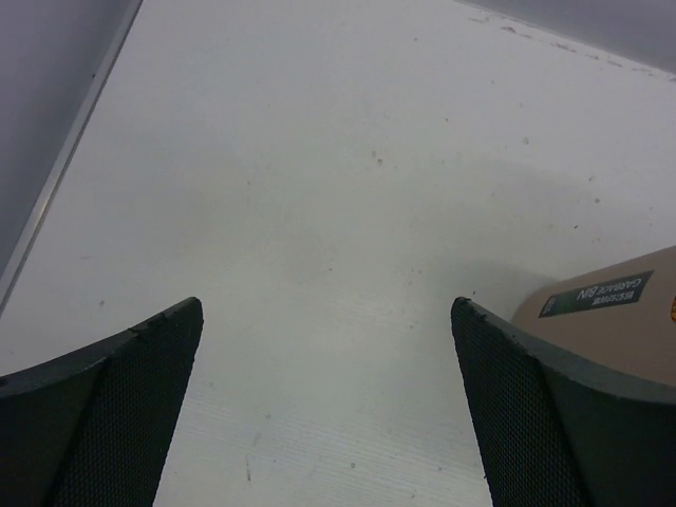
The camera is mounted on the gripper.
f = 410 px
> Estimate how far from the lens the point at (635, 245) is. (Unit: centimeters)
47.5
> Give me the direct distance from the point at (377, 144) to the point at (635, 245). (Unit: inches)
12.7
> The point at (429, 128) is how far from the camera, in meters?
0.472
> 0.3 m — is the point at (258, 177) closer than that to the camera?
Nope.
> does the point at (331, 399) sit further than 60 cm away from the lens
Nope.
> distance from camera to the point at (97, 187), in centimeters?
41.5
